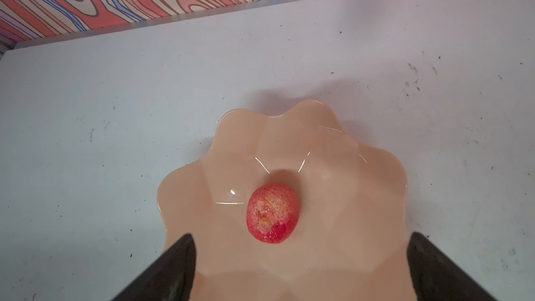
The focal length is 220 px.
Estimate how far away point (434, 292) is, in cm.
7.8
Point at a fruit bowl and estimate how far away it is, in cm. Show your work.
Position in the image: (336, 272)
Edge pixels: (166, 228), (404, 204)
Apparent span = √((404 - 166)² + (228 - 204)²) = 239 px
Physical span ≈ 23.2 cm
Depth = focal length · physical span / apparent span = 220 · 23.2 / 239 = 21.4 cm
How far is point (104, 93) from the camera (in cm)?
38.9
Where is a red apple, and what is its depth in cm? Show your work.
Position in the image: (274, 204)
Edge pixels: (247, 209), (298, 217)
Apparent span = √((298 - 247)² + (217 - 209)²) = 52 px
Physical span ≈ 5.2 cm
Depth = focal length · physical span / apparent span = 220 · 5.2 / 52 = 22.0 cm
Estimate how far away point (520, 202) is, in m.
0.229
